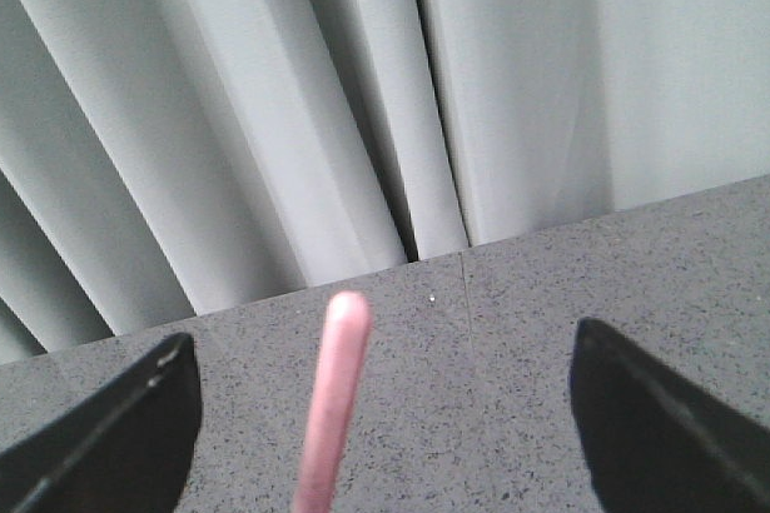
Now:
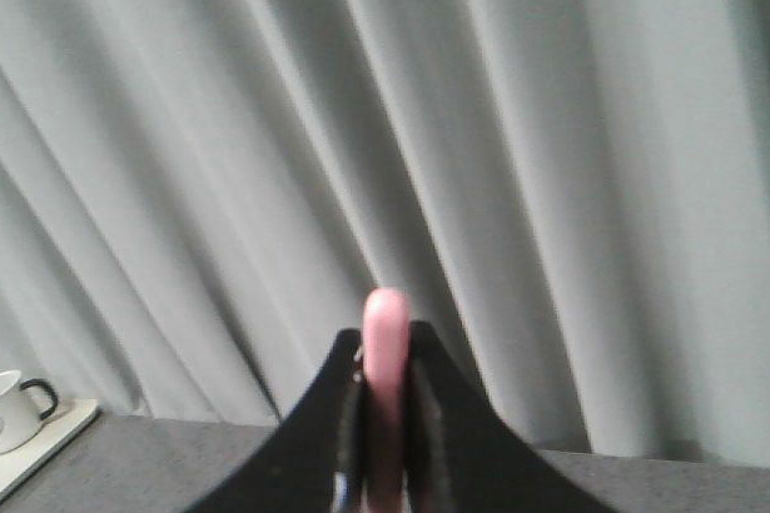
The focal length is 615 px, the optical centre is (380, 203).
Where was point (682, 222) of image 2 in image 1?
[210, 32]
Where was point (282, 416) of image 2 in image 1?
out of view
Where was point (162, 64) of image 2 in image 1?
out of view
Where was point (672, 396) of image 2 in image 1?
[268, 235]
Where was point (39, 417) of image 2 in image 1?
out of view
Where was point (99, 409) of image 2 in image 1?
out of view
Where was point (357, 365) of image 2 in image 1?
on the gripper
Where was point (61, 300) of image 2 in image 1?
out of view
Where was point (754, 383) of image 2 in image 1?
[316, 194]
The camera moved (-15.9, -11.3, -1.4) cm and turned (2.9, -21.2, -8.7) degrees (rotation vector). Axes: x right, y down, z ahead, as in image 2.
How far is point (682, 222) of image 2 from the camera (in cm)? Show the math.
Match in image 1: (210, 32)
Lens distortion: small
Without the rotation = (210, 32) rotated by (-2.9, 21.2, 8.7) degrees = (466, 63)
Shift in x = 466 − 682 = -216 px
Pixels from centre = 466 − 380 = 86 px
Depth = (focal length × move right − pixels from centre × move ahead) ÷ shift = (615 × (-15.9) − 86 × (-1.4)) ÷ (-216) = (-9778.5 − (-120.4)) ÷ (-216) = -9658.1 ÷ (-216) = 44.7 cm
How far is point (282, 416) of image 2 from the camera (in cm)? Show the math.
Match in image 1: out of view, so can't triangulate
Depth ≈ 74.5 cm
